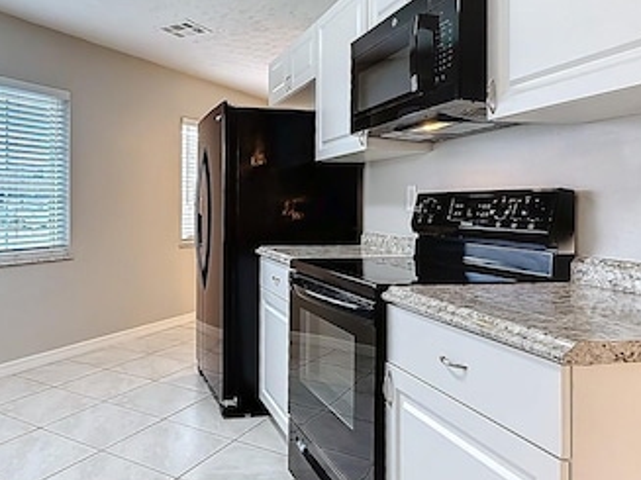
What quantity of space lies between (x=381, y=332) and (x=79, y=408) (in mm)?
2123

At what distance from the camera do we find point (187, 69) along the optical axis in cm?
495

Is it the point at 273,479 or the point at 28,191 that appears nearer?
the point at 273,479

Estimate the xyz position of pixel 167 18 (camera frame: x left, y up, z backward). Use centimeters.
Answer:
(101, 145, -348)

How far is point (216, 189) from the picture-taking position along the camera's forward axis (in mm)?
3120

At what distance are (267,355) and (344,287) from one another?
1.21 metres

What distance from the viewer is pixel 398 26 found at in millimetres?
1883

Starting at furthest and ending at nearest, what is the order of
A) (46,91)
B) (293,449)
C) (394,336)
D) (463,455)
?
(46,91) > (293,449) > (394,336) > (463,455)

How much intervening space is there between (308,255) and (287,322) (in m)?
0.32

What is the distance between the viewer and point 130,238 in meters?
4.49

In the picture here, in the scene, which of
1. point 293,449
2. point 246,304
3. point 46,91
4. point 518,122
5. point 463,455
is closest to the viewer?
point 463,455

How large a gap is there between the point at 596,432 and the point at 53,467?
207 centimetres

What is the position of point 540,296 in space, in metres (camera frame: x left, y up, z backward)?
(-0.52, -0.14, -1.48)

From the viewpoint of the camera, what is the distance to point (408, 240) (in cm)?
271

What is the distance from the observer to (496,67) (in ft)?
5.34

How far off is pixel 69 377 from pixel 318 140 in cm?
224

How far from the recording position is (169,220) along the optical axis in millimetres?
4942

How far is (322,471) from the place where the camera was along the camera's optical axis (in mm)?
1939

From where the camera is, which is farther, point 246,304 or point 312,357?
point 246,304

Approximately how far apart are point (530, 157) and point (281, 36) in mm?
2466

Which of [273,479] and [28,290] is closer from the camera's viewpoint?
[273,479]

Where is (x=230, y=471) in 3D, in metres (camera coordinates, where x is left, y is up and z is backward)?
(0.40, -0.99, -2.31)

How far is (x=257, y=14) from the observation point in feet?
11.3
